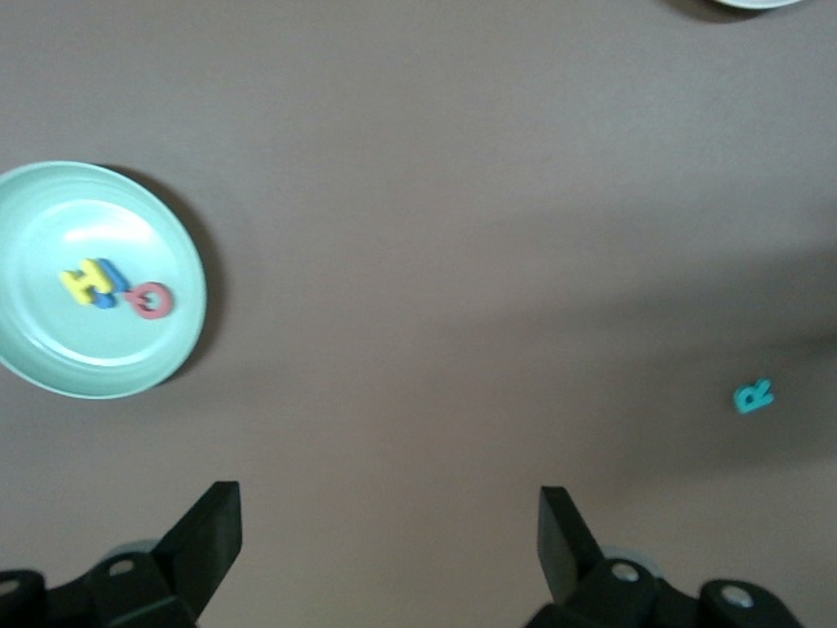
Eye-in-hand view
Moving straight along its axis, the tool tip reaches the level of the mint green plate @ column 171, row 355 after 0.28m.
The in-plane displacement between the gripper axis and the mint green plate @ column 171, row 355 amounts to 0.21m left and 0.01m up.
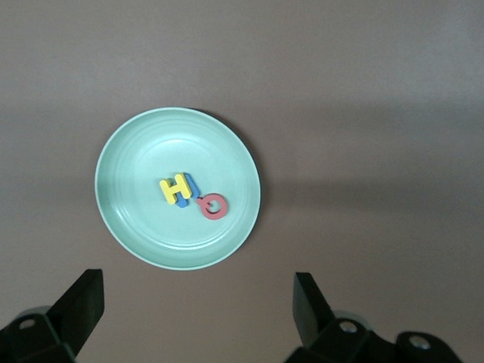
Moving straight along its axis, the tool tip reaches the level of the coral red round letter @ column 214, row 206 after 0.24m.
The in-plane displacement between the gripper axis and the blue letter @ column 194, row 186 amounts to 0.02m left and 0.02m up.
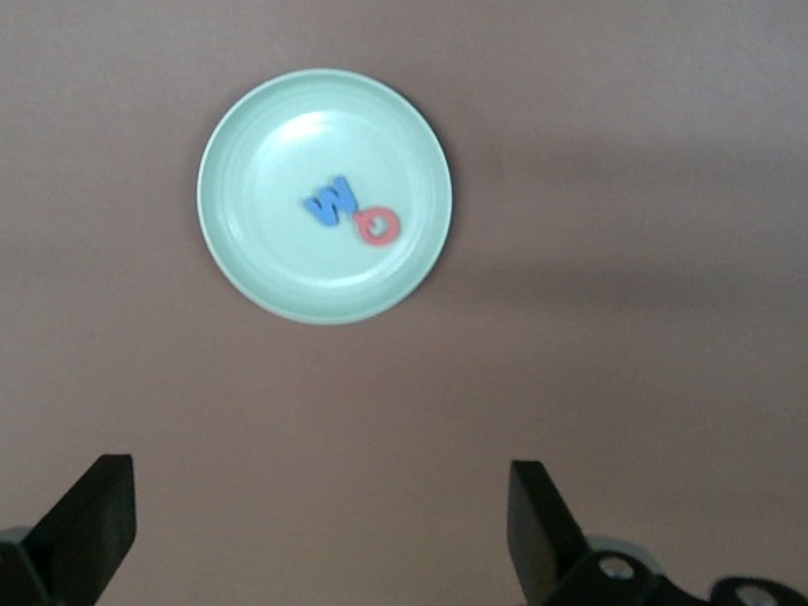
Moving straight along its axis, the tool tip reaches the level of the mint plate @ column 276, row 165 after 0.36m.
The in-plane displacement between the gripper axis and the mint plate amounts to 0.06m left and 0.10m up.
